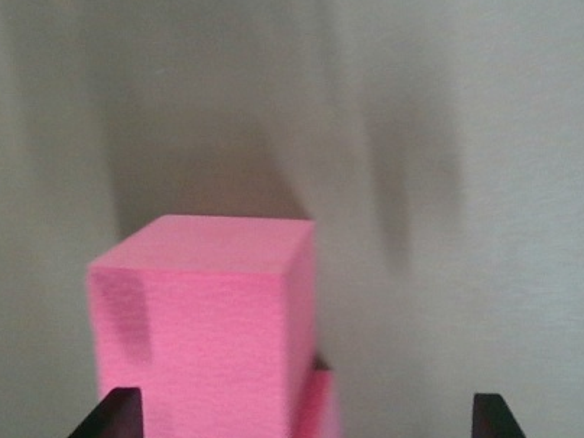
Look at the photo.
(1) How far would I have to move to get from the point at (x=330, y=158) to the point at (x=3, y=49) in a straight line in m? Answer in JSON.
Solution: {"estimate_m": 0.134}
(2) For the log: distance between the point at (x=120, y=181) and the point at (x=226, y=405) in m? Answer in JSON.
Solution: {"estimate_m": 0.103}
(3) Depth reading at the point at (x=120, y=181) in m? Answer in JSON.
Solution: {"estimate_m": 0.230}
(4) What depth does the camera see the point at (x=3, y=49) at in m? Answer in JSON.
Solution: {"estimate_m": 0.226}
